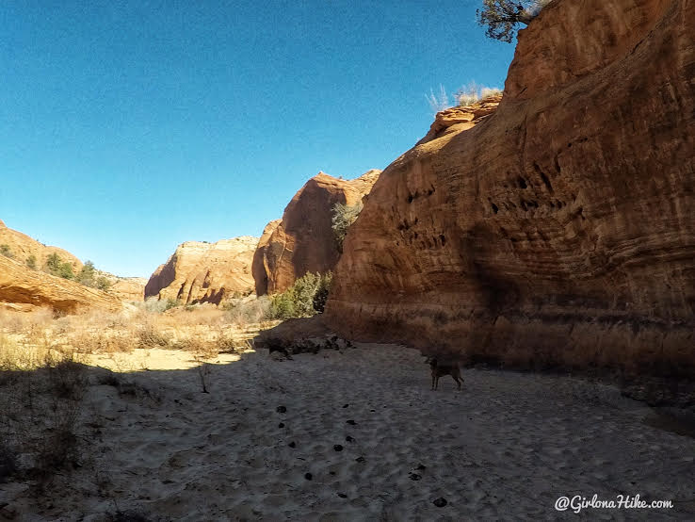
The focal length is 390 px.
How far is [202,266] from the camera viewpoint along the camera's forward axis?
196 feet

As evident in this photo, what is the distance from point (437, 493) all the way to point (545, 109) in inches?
325

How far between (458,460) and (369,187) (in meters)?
30.3

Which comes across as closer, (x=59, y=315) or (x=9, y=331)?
(x=9, y=331)

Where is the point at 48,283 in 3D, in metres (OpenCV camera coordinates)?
(-14.12, 1.04, 18.44)

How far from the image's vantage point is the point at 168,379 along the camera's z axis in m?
7.54

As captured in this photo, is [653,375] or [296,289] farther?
[296,289]

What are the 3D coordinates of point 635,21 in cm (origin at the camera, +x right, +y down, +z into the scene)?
(584, -487, 793)

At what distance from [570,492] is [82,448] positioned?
452 centimetres

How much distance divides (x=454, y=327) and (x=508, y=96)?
652 cm

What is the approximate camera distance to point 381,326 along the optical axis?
14312 millimetres

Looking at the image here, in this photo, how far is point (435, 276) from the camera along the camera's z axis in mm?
12266

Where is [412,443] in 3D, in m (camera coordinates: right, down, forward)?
(0.77, 2.15, 4.62)

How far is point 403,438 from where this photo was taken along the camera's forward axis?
4770 millimetres

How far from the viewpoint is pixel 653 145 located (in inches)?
255

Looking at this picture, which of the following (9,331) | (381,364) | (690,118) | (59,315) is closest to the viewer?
(690,118)

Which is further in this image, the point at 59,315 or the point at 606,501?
the point at 59,315

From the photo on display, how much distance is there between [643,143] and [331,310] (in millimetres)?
12965

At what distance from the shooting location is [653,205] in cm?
666

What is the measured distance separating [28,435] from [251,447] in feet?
6.83

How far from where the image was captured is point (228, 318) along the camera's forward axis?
80.9ft

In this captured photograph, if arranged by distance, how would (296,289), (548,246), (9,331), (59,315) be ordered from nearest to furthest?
(548,246) < (9,331) < (59,315) < (296,289)

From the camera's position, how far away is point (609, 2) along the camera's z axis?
27.3ft
